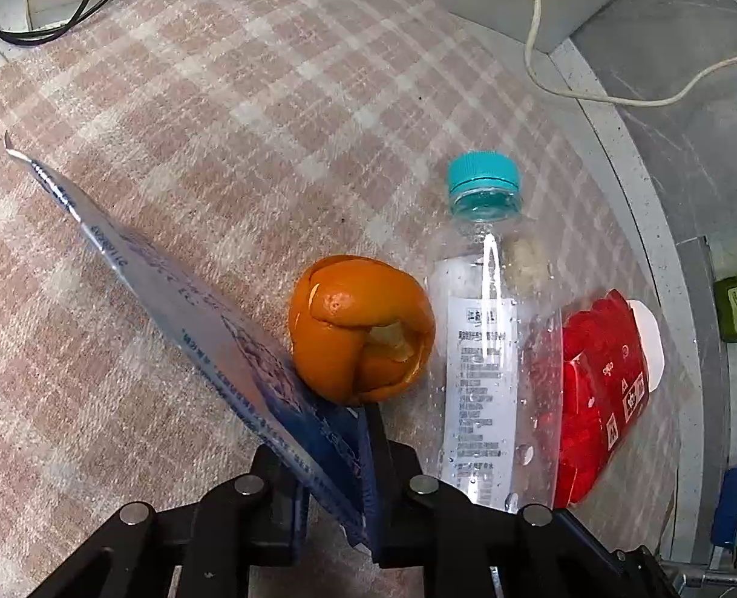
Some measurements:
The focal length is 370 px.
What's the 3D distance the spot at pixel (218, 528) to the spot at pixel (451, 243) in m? 0.153 m.
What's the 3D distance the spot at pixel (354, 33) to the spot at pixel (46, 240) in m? 0.198 m.
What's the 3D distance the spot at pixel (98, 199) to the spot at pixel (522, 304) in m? 0.182 m.
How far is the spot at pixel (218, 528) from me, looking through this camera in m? 0.057 m.
